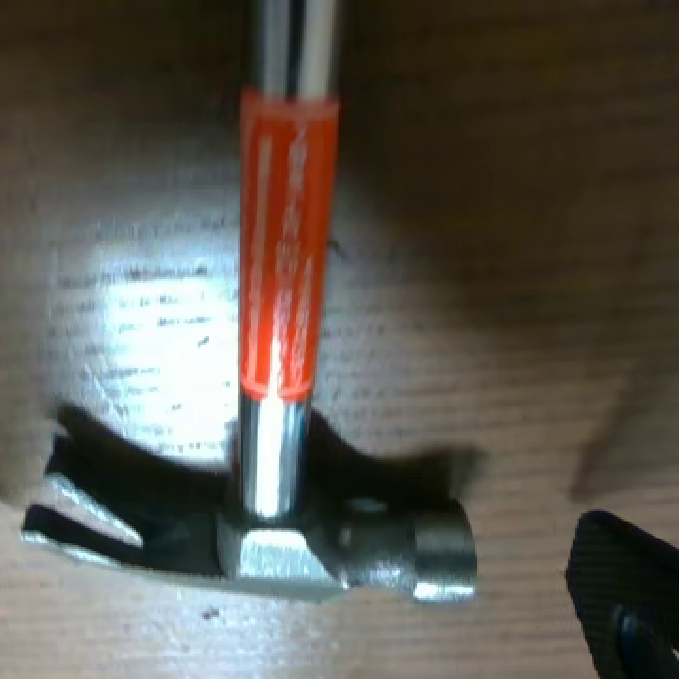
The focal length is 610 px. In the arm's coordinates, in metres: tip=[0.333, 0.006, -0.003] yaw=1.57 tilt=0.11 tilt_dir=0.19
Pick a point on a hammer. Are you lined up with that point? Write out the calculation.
Hammer: pixel (304, 529)
Going straight down, the gripper lands at: (274, 561)
Offset right in the picture ≈ 0.005 m
Offset up in the picture ≈ 0.010 m
Picture right, in the arm's axes = (cos(yaw), sin(yaw)) = (cos(1.57), sin(1.57)) = (0.001, 1.000)
Picture up, in the arm's axes = (-sin(yaw), cos(yaw)) = (-1.000, 0.001)
Move = offset right × picture right + offset up × picture up = 0.005 × (0.001, 1.000) + 0.010 × (-1.000, 0.001) = (-0.010, 0.005) m
Goal = tip + move = (0.333, 0.006) + (-0.010, 0.005) = (0.323, 0.011) m
Length of the move = √((-0.010)² + 0.005²) = 0.011 m
Lined up (within 0.02 m)? 0.011 < 0.02, so yes
